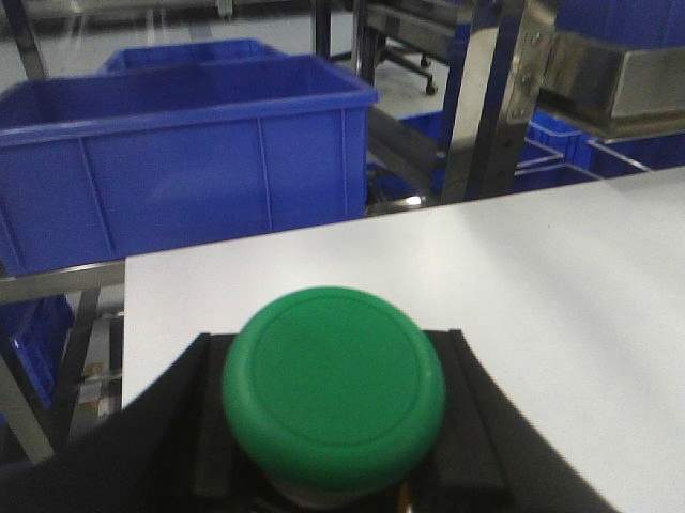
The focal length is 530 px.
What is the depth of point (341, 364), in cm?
9.0
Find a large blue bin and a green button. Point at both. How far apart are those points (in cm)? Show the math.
Large blue bin: pixel (122, 165), depth ≈ 58.6 cm
Green button: pixel (334, 382), depth ≈ 8.8 cm
Offset in the image plane ≈ 24.8 cm
Depth offset = 58.6 − 8.8 = 49.8 cm
Straight-line distance = √(offset in the image plane² + depth offset²) = √(24.8² + 49.8²) = 55.6 cm
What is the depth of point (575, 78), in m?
0.645
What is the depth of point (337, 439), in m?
0.079
